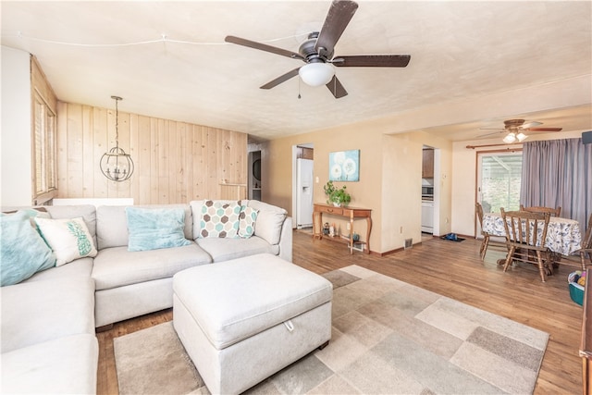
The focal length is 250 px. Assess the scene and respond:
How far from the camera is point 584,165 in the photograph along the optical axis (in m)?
4.16

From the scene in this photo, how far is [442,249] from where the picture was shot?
178 inches

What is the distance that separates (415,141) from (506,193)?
234cm

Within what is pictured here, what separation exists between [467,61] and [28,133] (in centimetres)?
392

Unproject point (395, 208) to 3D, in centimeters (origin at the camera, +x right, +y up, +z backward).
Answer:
(171, -19, -432)

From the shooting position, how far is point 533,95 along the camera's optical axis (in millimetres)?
2635

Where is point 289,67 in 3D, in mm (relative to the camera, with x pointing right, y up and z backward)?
(-57, 1227, -2377)

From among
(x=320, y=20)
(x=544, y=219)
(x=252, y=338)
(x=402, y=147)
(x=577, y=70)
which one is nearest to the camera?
(x=252, y=338)

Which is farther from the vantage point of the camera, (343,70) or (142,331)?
(343,70)

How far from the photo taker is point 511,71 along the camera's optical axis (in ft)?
7.68

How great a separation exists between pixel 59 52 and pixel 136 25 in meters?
1.05

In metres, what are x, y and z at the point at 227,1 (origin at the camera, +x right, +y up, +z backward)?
(-0.42, 1.19, -1.53)

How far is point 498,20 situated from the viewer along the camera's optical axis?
1.66 meters

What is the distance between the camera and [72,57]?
90.7 inches

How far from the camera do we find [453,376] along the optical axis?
151 cm

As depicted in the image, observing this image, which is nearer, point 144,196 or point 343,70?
point 343,70

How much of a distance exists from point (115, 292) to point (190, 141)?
11.6 feet

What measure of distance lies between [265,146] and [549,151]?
5.87 metres

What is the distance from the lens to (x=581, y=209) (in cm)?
419

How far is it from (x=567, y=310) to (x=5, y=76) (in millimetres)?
5445

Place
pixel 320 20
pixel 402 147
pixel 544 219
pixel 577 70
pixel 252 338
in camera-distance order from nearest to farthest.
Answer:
pixel 252 338 → pixel 320 20 → pixel 577 70 → pixel 544 219 → pixel 402 147

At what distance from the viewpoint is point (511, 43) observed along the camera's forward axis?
1.90m
